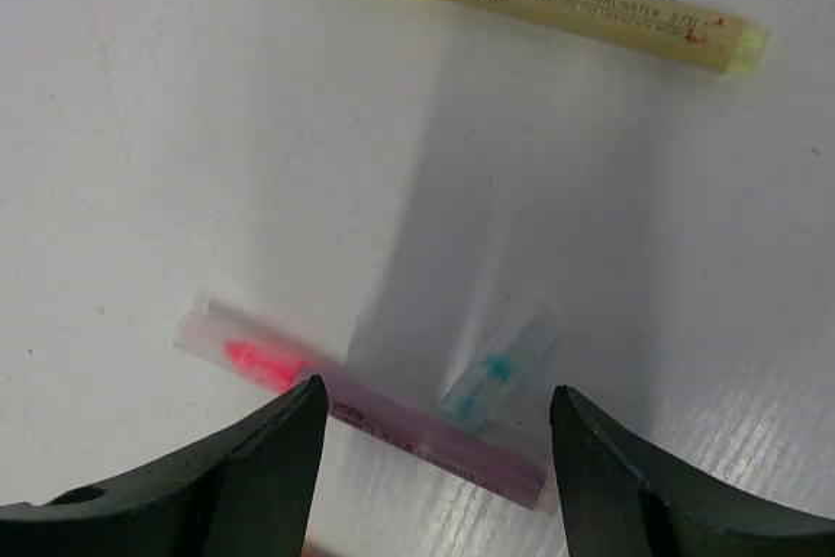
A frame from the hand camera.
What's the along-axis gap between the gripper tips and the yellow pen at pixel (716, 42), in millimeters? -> Approx. 51 mm
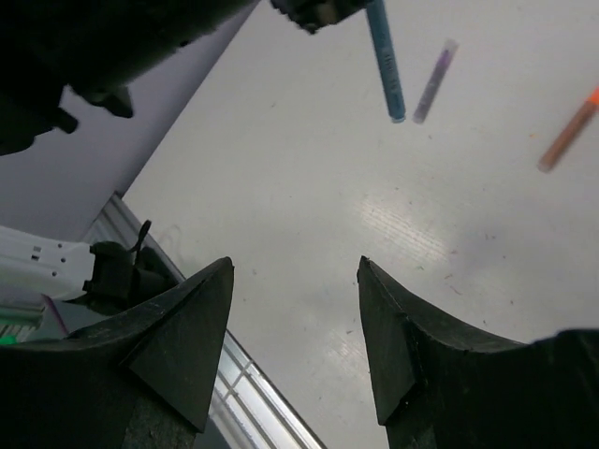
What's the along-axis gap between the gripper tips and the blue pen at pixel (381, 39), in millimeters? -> Approx. 129 mm
